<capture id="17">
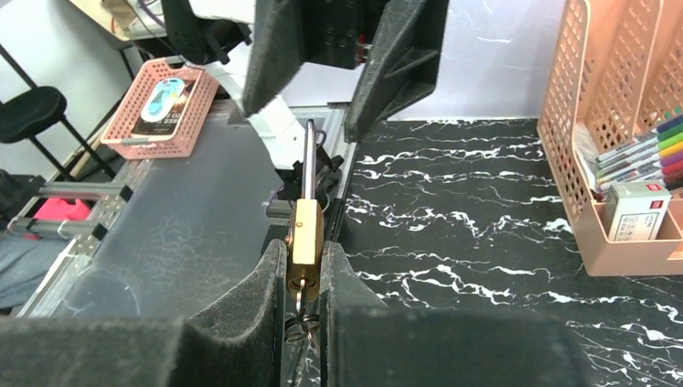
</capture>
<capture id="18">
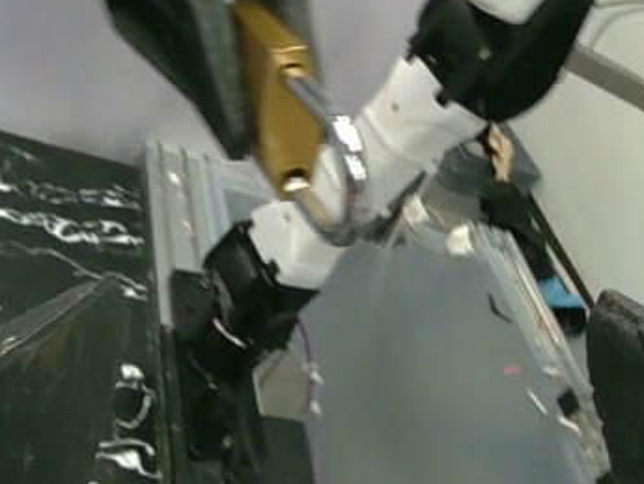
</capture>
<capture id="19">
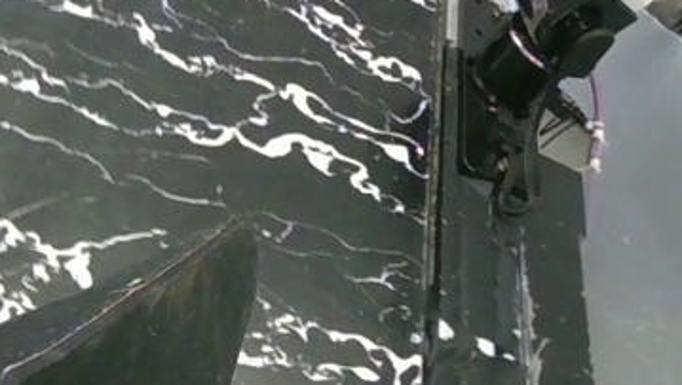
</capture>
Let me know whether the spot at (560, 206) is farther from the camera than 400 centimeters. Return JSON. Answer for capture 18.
{"answer": false}
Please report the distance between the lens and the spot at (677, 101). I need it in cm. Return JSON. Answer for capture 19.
{"answer_cm": 78.1}
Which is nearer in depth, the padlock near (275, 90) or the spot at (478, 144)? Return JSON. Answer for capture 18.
{"answer": "padlock near (275, 90)"}
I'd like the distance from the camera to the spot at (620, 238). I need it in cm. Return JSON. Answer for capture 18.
{"answer_cm": 272.5}
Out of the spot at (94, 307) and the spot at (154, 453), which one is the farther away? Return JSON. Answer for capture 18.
{"answer": "spot at (154, 453)"}
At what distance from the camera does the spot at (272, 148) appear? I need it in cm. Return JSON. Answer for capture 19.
{"answer_cm": 51.8}
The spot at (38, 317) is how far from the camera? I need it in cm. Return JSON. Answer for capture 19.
{"answer_cm": 10.9}
